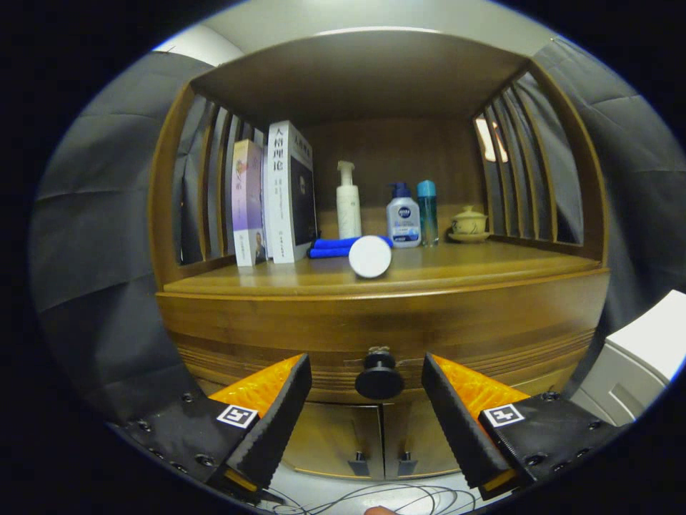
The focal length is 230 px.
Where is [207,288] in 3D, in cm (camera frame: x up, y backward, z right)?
(-3.6, -22.3, -14.9)

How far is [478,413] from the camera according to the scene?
6.4cm

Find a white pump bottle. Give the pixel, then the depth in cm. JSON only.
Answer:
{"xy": [349, 203], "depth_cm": 42.6}

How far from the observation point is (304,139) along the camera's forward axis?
1.340 feet

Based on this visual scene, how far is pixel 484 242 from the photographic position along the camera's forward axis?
0.414m

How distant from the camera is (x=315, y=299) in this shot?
19.2 cm

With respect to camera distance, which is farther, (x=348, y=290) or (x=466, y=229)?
(x=466, y=229)

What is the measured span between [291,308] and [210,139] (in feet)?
1.203

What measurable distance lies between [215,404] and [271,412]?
25 millimetres

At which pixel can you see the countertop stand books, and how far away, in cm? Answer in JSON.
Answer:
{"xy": [272, 197], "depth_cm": 34.2}

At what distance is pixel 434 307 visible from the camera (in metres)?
0.177

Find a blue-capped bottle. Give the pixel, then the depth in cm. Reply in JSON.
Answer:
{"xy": [404, 218], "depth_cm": 41.1}

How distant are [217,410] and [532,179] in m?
0.474

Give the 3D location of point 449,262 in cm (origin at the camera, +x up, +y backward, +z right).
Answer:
(-0.5, -25.5, 12.5)

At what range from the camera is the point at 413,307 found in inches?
7.09

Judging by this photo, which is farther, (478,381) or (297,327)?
(297,327)

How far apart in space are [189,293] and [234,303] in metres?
0.075

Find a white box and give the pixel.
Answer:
(652,350)

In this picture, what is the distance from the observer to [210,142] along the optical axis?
0.314 m

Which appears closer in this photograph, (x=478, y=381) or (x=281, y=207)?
(x=478, y=381)

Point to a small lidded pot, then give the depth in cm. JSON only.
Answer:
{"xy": [469, 223], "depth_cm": 40.3}

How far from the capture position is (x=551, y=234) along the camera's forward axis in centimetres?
24.5

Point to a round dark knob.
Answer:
[380, 379]
